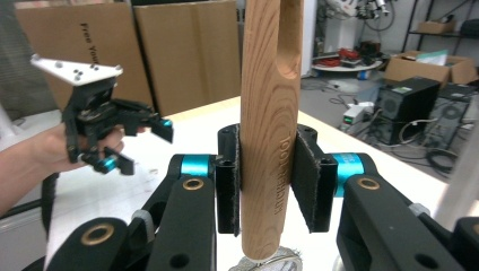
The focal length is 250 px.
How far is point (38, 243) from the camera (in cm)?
110.0
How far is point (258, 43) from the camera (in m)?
0.080
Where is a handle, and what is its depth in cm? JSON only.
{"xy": [268, 113], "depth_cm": 8.6}
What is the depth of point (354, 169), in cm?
7.9
